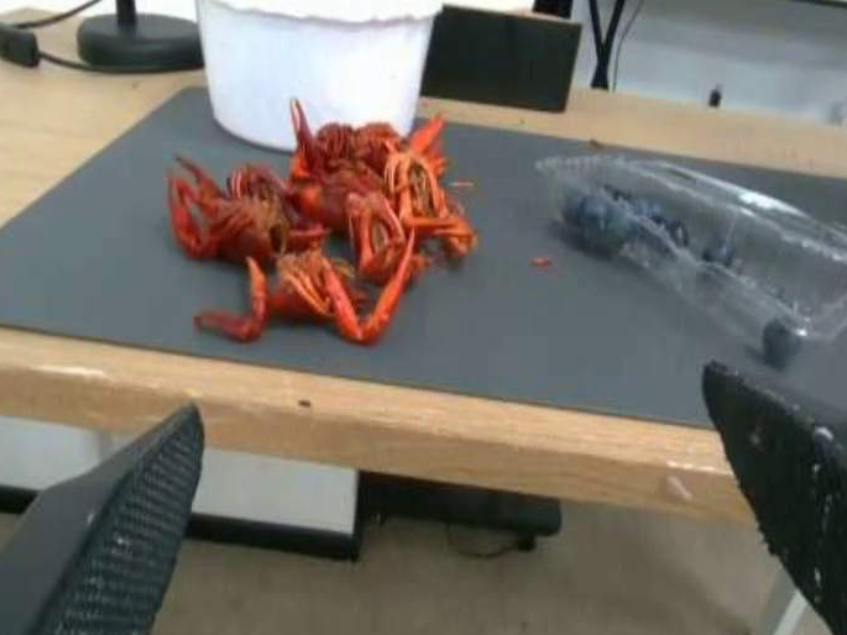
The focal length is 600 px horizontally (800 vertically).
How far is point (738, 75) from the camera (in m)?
2.707
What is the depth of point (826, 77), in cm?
268.5
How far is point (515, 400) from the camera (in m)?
0.290
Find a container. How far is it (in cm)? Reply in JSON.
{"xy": [339, 47], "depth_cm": 46.6}
